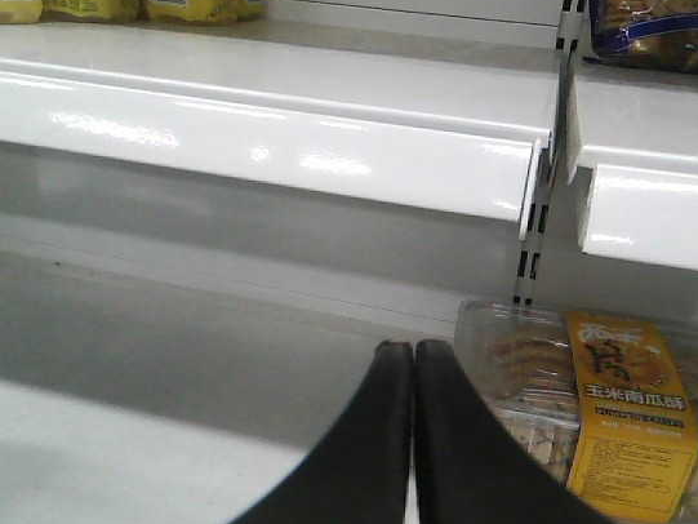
**What is the real-world size of the yellow label at [638, 448] at its longest? In cm, please. Leave out the unit.**
15.1

**Compute the depth of the yellow label at [638, 448] in camera coordinates. In cm, please. Leave out the unit.**
40.7

**Do you know how wide the yellow label at [638, 448] is? In cm, please. Leave out the unit.**
7.3

